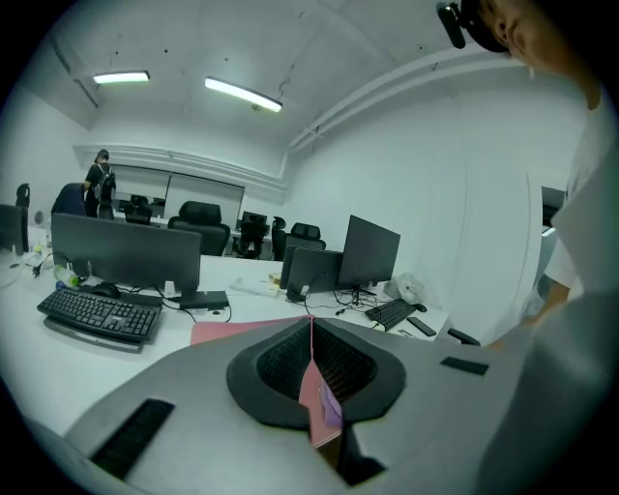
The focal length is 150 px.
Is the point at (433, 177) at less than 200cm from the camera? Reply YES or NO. YES
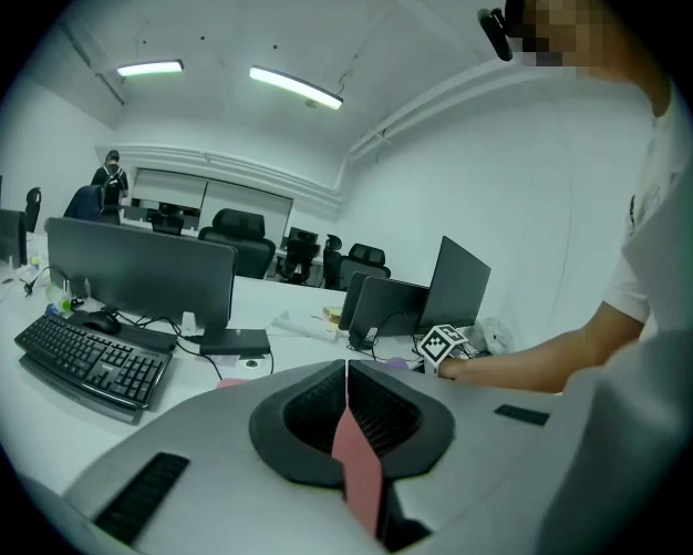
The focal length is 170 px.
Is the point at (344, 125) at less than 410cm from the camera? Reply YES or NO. YES
